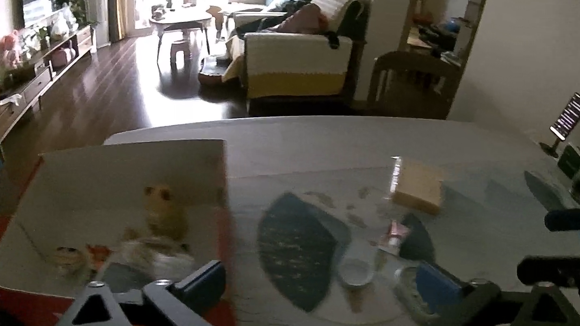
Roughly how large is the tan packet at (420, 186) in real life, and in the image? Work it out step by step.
Real size ≈ 8.7 cm
Endpoints: (391, 178), (442, 193)
Apparent size = √((442 − 391)² + (193 − 178)²) = 53 px
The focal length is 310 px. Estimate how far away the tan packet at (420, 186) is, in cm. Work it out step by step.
Distance = focal length × real size ÷ apparent size = 310 × 8.7 ÷ 53 = 50.9 cm
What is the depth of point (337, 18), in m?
1.810
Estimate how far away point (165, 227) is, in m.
0.321
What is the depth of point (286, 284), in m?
0.340
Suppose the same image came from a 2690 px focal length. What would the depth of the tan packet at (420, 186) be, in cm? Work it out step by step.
Distance = focal length × real size ÷ apparent size = 2690 × 8.7 ÷ 53 = 441.6 cm
